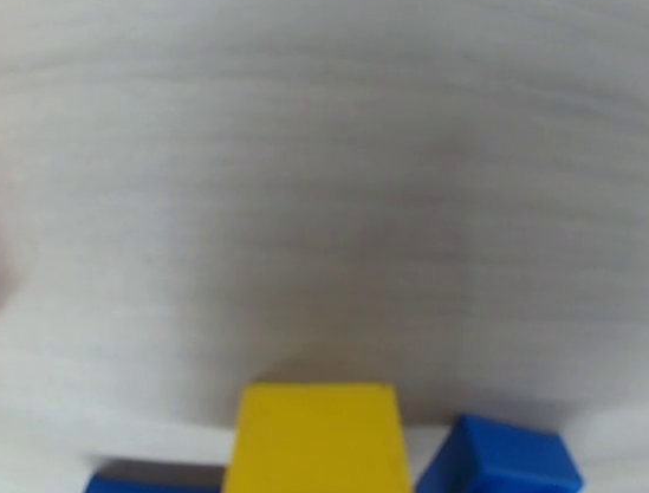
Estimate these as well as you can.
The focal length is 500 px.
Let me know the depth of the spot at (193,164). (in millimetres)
It's roughly 85 millimetres from the lens.
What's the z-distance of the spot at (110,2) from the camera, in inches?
Maybe 2.9 inches.
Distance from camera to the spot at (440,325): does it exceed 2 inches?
Yes
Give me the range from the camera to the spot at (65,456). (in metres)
0.111 metres.
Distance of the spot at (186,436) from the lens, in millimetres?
107 millimetres.
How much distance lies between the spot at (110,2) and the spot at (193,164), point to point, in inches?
approx 1.4 inches
